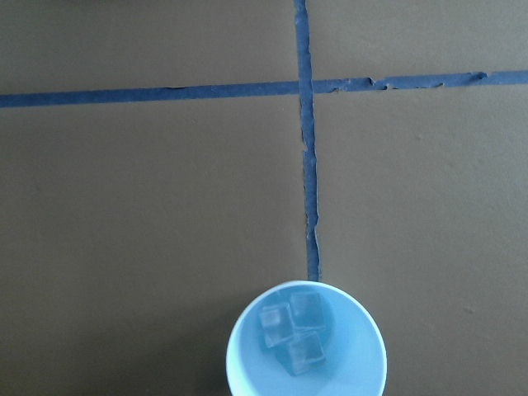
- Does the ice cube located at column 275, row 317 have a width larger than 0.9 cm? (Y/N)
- Y
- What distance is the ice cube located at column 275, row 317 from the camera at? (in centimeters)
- 26.1 cm
